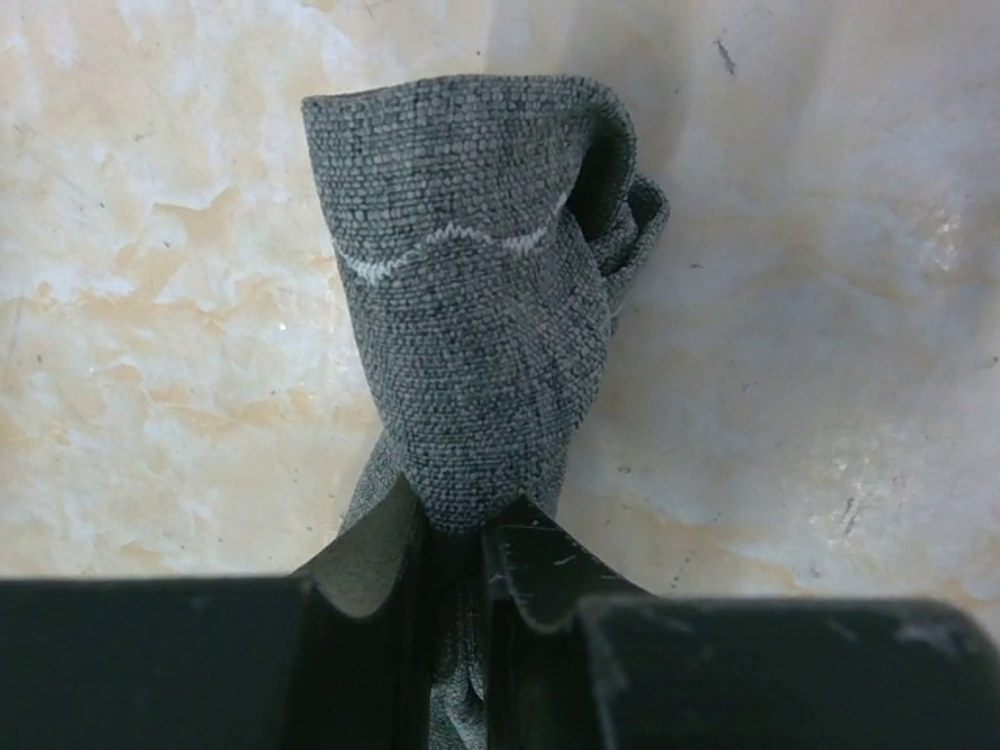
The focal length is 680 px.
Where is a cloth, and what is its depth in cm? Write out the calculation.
Position in the image: (496, 217)
Edge pixels: (477, 75), (518, 495)
Span in the image = √((518 - 477)² + (495 - 75)²) = 422 px
Physical span ≈ 6.5 cm
Distance = focal length × physical span / span in the image = 680 × 6.5 / 422 = 10.5 cm
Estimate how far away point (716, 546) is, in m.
0.160
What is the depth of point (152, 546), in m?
0.234
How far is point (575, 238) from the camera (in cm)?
11.9
